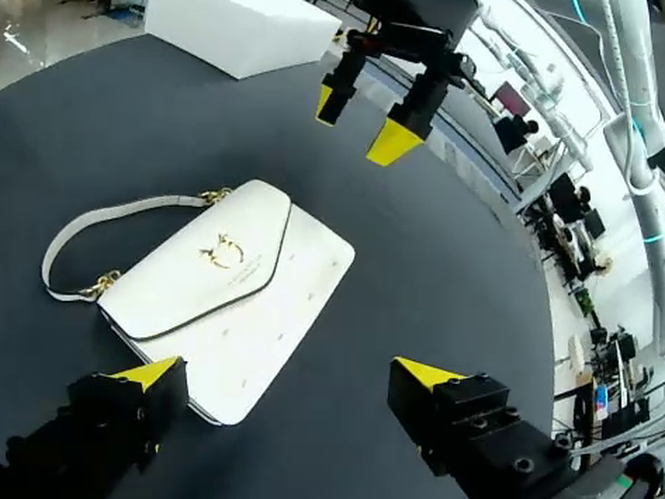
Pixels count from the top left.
Q: Give an estimate of the distance between the gold clasp at pixel (218, 253) and the point at (471, 37). Round it.
A: ~4.56 m
Q: Distance to the point at (471, 37) exceeds distance to the point at (423, 356) by how much? Round it.
A: ~2.65 m
Q: is the gold clasp at pixel (218, 253) closer than 0.5 m to the camera
Reply YES or NO.
A: YES
Q: In three-dimensional space, how far apart are the point at (326, 146) and the point at (108, 186)? Round it.
A: ~0.35 m
Q: What's the depth of the point at (329, 402) in this frame? Round it.
A: ~0.26 m
Q: Depth to the point at (108, 186), please. Round it.
A: ~0.25 m
Q: i need the depth for the point at (308, 41)
Round it.
A: ~0.57 m
Q: What's the range from the camera to the point at (321, 478)? Round it.
A: ~0.22 m
